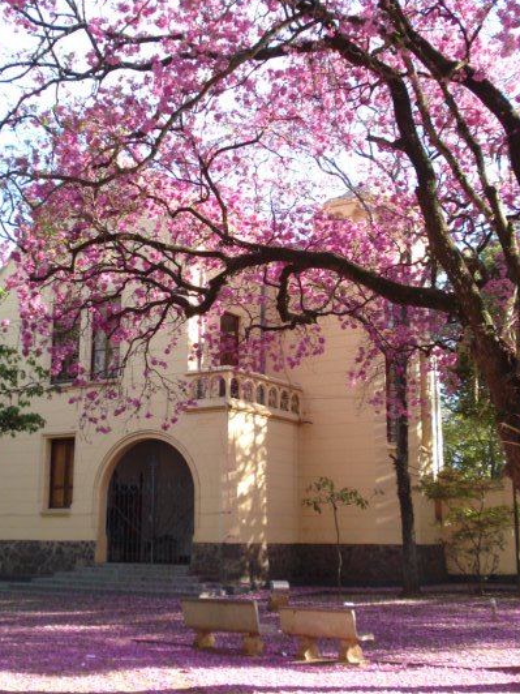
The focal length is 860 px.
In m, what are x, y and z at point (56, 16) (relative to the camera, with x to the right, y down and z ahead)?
(-2.09, -3.39, 8.72)

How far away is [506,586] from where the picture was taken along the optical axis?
19.0 metres

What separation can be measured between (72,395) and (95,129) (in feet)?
34.8

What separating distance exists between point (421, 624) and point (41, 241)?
23.5 feet

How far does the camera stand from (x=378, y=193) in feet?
52.3

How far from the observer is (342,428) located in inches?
756

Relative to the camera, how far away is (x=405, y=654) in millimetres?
9090

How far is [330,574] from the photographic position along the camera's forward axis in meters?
18.8

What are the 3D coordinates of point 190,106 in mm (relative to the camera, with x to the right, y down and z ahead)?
(-625, -2177, 7716)

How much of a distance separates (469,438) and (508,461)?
18.5 meters

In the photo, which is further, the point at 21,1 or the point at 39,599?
the point at 39,599

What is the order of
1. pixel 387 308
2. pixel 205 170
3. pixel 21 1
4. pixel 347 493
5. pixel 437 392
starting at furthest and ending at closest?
pixel 437 392 > pixel 347 493 > pixel 387 308 > pixel 205 170 > pixel 21 1

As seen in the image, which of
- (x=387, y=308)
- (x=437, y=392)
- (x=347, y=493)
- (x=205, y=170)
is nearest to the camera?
(x=205, y=170)

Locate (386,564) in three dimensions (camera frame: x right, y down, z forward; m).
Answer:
(2.68, 4.59, 18.34)

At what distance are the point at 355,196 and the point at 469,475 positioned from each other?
26.1 feet

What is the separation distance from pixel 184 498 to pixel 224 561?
8.06 ft

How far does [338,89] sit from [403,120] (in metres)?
2.01

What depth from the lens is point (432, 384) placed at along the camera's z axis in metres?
20.8

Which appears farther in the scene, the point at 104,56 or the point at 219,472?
the point at 219,472

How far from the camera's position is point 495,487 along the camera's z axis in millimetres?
19403

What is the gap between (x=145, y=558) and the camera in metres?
18.5

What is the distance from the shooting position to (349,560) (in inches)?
734

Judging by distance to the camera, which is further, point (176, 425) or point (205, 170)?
point (176, 425)
